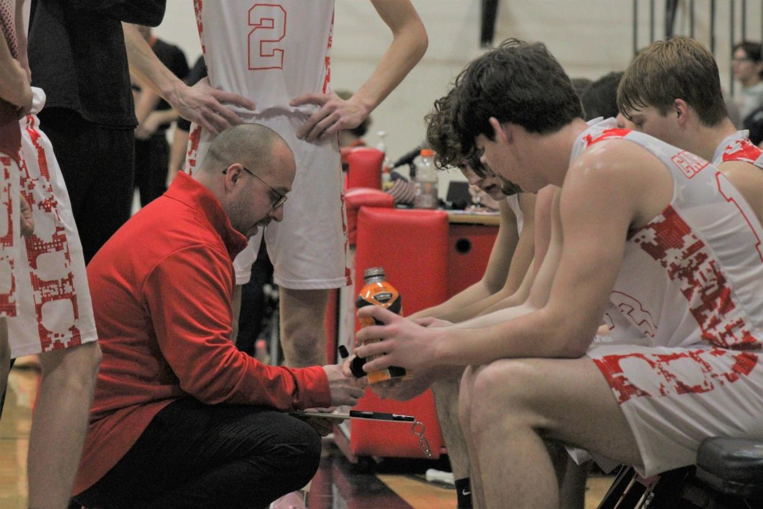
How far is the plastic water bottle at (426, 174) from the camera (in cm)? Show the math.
Opposite edges: (426, 148), (426, 209)
Physical size ≈ 23.8 cm
Size in the image = 209 - 148 = 61 px
Focal length ≈ 2000 px
Distance = focal length × physical size / size in the image = 2000 × 23.8 / 61 = 780.3 cm
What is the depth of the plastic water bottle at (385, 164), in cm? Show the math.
Opposite edges: (380, 130), (388, 190)
Physical size ≈ 29.2 cm
Size in the image = √((388 - 380)² + (190 - 130)²) = 61 px
Distance = focal length × physical size / size in the image = 2000 × 29.2 / 61 = 957.4 cm
